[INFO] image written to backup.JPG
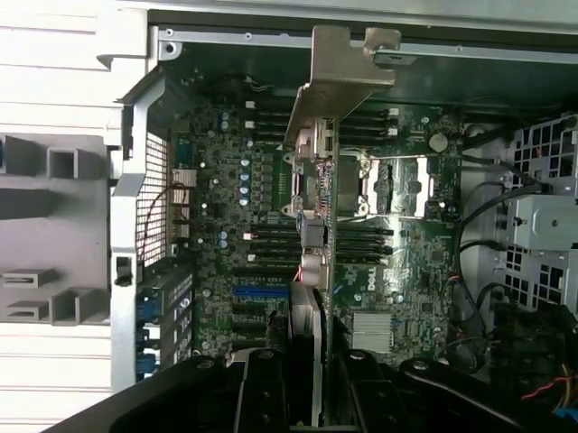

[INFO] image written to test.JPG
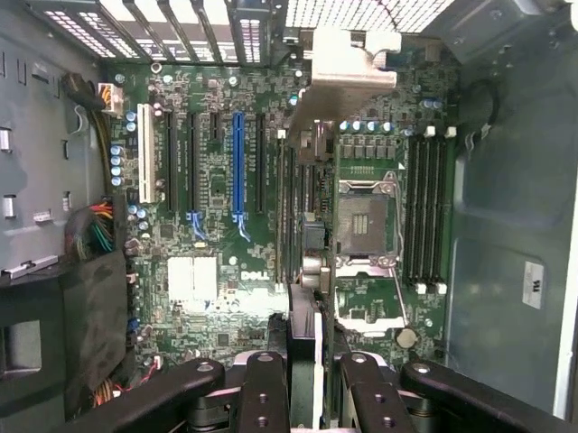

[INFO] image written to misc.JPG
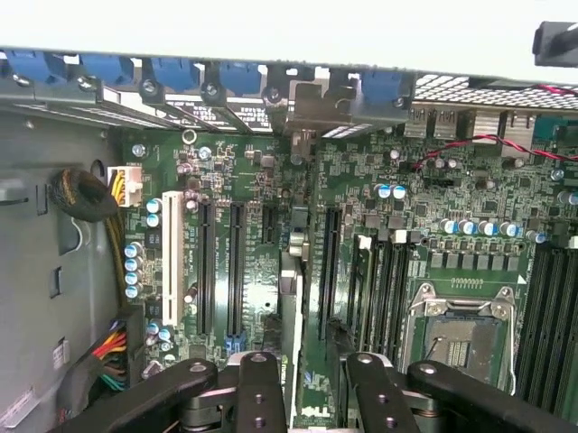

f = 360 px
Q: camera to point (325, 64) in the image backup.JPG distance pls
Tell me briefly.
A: Roughly 9.8 cm from the viewpoint.
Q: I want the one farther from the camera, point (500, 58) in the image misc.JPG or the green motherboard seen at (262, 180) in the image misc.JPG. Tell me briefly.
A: The farther one is the green motherboard seen at (262, 180) in the image misc.JPG.
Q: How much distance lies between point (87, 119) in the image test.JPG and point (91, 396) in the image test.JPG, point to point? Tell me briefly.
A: The distance is about 20.9 cm.
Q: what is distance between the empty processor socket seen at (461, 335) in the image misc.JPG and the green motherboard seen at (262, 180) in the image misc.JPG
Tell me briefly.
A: 17.4 cm or so.
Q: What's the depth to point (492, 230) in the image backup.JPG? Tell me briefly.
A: Estimated at 40.5 cm.
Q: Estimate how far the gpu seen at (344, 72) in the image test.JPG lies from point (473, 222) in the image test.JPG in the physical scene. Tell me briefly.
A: Estimated: 26.9 cm.
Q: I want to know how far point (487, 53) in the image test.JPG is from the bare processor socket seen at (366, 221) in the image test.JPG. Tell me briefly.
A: It comes to 16.5 cm.
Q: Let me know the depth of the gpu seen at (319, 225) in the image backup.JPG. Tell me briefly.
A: About 14.0 cm.
